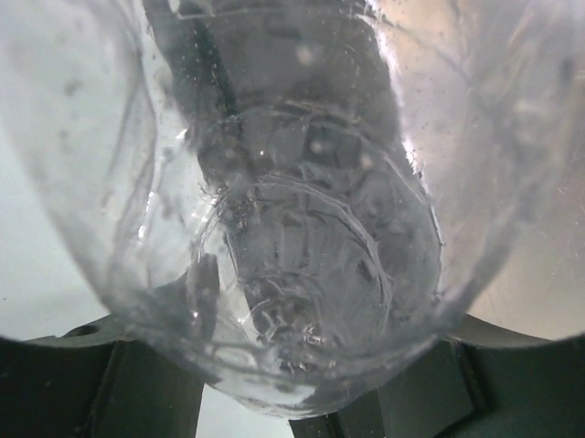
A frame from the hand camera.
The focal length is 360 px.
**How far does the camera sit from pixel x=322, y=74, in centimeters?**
25.4

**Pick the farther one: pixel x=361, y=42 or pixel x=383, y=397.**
pixel x=361, y=42

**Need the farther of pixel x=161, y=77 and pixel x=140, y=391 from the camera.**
pixel x=161, y=77

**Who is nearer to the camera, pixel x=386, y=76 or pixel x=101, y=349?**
pixel x=101, y=349

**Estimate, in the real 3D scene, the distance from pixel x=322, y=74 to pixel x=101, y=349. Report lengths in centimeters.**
23.8

